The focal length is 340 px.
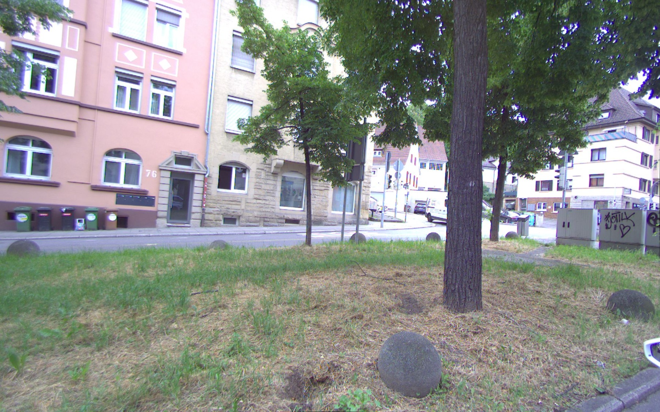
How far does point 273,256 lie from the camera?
6.74 m

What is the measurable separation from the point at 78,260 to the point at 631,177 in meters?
53.5

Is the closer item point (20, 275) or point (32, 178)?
point (20, 275)

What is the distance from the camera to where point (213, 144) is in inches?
667

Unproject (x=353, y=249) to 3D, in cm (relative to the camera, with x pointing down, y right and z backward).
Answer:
(93, 49, -802)

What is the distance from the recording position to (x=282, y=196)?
1942 centimetres

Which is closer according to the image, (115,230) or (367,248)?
(367,248)

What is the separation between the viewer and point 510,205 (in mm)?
53445

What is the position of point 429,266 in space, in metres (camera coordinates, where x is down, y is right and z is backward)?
(1.00, 1.73, -6.02)

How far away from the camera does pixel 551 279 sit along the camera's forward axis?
562cm

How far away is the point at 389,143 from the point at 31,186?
1507 centimetres

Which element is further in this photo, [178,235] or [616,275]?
[178,235]

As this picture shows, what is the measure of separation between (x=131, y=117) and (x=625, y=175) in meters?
49.8

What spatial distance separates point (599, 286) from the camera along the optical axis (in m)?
5.59

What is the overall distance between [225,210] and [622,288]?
15.5 m

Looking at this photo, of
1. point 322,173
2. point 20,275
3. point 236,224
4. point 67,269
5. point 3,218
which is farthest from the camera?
point 236,224

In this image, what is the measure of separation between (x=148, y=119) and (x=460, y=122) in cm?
1549

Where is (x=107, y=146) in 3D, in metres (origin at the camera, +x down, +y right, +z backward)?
(-2.63, -9.83, -14.79)

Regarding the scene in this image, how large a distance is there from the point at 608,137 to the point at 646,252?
40.6m

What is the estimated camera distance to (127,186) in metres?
15.2

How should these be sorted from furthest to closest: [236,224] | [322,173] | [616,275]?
1. [236,224]
2. [322,173]
3. [616,275]

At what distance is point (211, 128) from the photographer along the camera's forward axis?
16893 mm

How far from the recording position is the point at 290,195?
779 inches
